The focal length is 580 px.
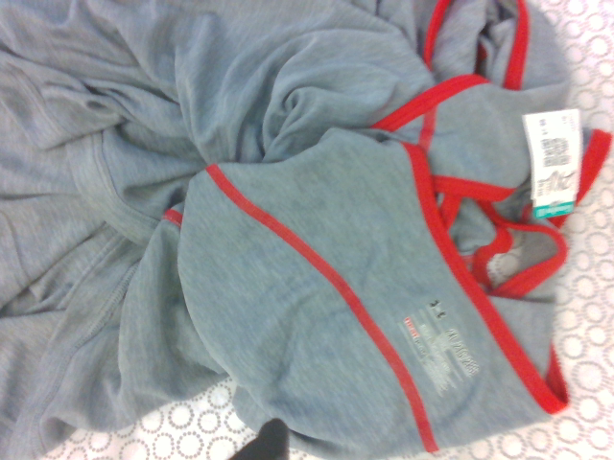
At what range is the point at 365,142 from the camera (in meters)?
0.326

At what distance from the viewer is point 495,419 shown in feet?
1.030

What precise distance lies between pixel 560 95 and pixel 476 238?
0.103 meters

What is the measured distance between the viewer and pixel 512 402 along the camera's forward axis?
314mm

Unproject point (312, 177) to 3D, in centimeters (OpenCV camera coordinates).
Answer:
(0.2, -2.6, 32.6)

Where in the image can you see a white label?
(554, 164)

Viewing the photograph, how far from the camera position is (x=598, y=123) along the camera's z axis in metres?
0.391

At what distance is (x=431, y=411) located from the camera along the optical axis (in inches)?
12.26

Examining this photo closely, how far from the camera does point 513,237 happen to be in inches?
14.74

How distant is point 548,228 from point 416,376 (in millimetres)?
125

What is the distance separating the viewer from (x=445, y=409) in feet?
1.024

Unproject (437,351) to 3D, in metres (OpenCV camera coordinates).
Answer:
(0.070, 0.068, 0.314)

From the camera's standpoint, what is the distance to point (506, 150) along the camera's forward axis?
33.5 cm
